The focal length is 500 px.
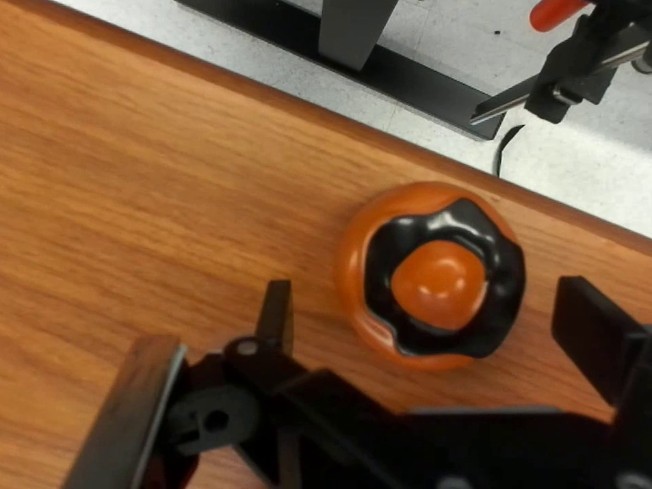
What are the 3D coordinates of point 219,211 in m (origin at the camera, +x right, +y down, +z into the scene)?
(-0.040, -0.012, 0.189)

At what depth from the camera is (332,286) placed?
0.633 ft

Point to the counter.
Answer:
(105, 168)

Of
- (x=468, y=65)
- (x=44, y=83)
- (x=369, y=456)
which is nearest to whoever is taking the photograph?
(x=369, y=456)

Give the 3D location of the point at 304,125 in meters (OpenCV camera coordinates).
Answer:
(-0.008, -0.045, 0.189)

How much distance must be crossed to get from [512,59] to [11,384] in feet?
3.392

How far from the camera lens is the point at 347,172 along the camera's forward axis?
0.191 metres

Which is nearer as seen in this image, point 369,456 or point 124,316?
point 369,456

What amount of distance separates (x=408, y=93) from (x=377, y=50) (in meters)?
0.101

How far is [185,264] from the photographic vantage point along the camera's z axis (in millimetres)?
190

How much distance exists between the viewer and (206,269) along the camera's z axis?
0.190 meters

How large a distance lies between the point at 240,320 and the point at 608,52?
0.228m

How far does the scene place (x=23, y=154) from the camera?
0.185 meters

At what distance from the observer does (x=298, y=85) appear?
97.7 cm

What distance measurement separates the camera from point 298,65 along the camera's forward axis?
3.203ft

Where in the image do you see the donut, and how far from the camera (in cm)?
(432,277), 16.9 cm

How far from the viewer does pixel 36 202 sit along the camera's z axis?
0.612 feet

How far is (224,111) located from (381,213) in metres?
0.070

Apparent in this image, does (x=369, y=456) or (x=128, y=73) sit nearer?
(x=369, y=456)
